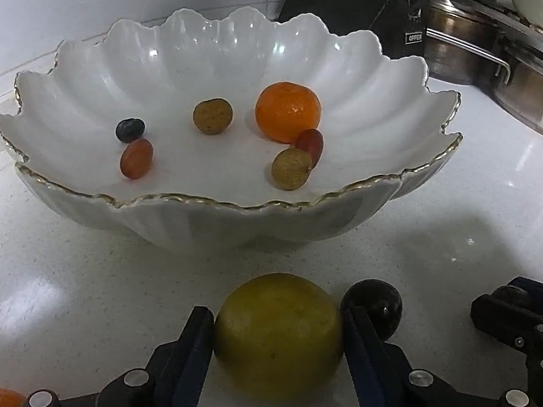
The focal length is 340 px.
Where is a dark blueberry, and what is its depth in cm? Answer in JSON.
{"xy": [380, 300], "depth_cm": 13.3}
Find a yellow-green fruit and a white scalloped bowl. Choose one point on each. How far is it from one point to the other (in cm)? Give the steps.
Yellow-green fruit: pixel (276, 327), depth ≈ 10.1 cm
White scalloped bowl: pixel (234, 205), depth ≈ 9.9 cm
Gap in the image plane ≈ 3.9 cm
Depth gap = 10.1 - 9.9 = 0.2 cm
Distance = √(gap in the image plane² + depth gap²) = √(3.9² + 0.2²) = 3.9 cm
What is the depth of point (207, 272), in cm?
16.2
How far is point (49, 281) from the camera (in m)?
0.146
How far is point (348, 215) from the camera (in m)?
0.120
